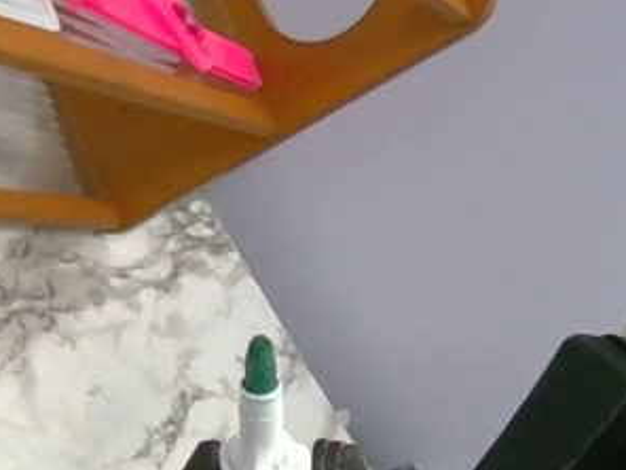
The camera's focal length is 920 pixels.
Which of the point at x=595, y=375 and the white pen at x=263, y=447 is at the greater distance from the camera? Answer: point at x=595, y=375
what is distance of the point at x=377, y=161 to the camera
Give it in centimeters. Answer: 78.1
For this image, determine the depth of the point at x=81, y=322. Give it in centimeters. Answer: 58.9
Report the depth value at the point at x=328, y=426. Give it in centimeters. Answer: 79.9
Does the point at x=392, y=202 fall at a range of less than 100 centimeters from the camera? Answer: yes
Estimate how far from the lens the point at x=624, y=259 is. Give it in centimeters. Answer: 73.9
